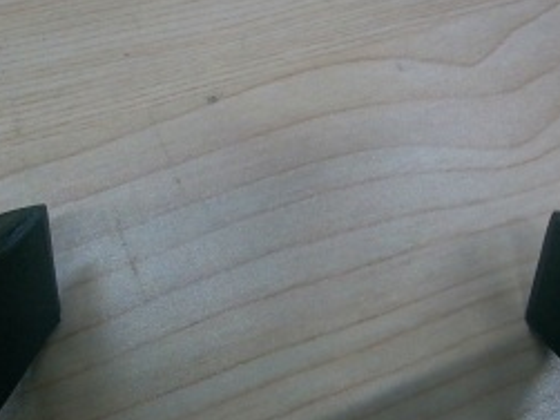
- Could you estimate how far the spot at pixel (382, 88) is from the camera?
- Roughly 12.3 cm.
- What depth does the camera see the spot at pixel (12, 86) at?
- Roughly 11.6 cm.
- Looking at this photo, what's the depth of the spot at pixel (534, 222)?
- Roughly 11.0 cm.
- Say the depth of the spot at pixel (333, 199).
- Roughly 10.9 cm.
